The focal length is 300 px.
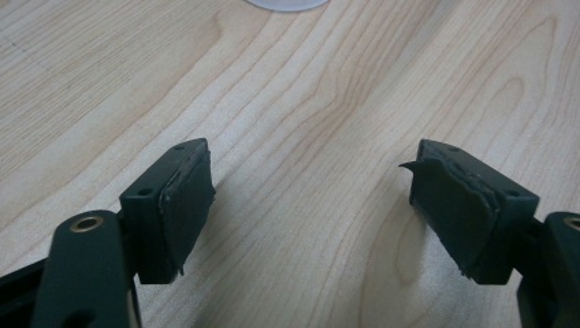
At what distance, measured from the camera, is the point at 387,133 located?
0.382 ft

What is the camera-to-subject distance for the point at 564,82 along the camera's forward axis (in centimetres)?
12.8

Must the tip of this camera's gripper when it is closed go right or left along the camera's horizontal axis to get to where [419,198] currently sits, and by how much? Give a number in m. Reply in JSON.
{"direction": "right", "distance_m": 0.032}

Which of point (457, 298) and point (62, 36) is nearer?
point (457, 298)

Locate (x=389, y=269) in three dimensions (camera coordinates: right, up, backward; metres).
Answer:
(0.032, -0.034, -0.095)

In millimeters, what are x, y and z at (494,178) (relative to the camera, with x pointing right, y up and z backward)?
(47, -3, -68)

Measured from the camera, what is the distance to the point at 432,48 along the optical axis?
0.14m

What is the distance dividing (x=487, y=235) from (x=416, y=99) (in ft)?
0.24

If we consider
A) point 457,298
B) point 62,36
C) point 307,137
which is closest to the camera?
point 457,298

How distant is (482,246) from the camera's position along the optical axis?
6.5 cm

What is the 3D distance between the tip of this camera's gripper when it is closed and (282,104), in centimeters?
3.1

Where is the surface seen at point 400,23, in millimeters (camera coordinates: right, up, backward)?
(53, 68, -143)

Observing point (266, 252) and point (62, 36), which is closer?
point (266, 252)

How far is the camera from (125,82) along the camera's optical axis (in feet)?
0.41

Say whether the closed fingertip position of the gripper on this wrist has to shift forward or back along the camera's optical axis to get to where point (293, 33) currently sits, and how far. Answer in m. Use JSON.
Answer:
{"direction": "forward", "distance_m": 0.028}

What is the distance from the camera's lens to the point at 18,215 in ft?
0.33

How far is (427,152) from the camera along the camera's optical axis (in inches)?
3.37

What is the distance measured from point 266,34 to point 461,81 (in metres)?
0.09

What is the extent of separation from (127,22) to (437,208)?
0.16 m

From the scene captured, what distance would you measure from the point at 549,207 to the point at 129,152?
0.15 metres

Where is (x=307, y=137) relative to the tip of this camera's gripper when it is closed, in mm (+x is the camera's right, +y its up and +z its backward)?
(-3, 12, -4)

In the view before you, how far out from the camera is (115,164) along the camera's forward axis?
0.11 metres

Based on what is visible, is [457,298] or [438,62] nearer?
[457,298]

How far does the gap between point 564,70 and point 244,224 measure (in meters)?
0.15

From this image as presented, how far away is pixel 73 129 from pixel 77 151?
11mm

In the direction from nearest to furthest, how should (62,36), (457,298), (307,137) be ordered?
(457,298)
(307,137)
(62,36)

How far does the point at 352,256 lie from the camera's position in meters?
0.10
